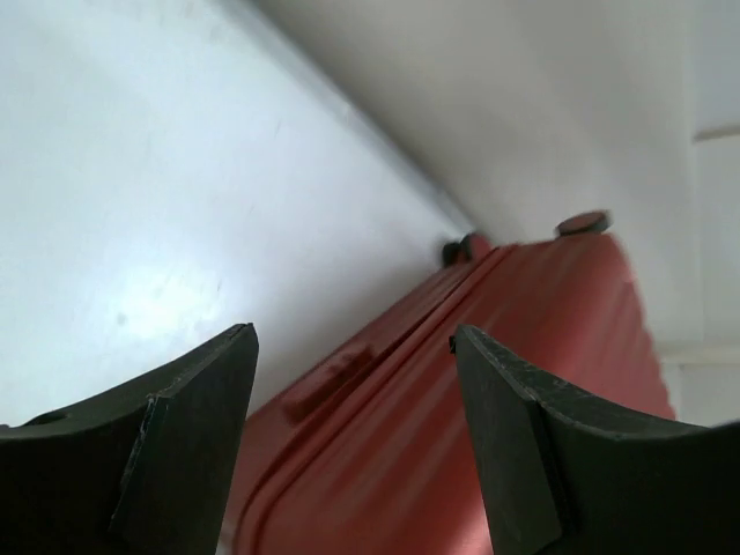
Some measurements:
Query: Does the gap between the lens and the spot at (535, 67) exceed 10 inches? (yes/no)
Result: Yes
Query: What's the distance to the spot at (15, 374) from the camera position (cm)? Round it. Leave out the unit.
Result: 28
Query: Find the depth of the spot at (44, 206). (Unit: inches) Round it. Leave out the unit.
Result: 12
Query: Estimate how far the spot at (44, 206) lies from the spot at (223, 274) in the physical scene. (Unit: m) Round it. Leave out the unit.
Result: 0.13
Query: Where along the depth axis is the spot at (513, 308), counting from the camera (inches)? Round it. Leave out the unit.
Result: 14
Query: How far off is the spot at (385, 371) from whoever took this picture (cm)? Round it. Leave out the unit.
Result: 32
